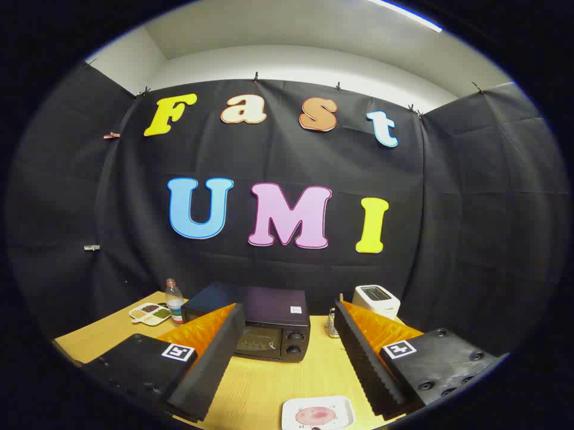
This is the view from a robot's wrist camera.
Which is closer: the spot at pixel (399,202), the spot at pixel (256,329)? Return JSON.
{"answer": "spot at pixel (256,329)"}
Guess how far the spot at pixel (445,289) is from the lens. Report lengths in m. Return JSON.
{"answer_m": 0.733}
Depth of the spot at pixel (292,197) from the viewer? Report lengths in m. Return JSON.
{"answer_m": 0.839}
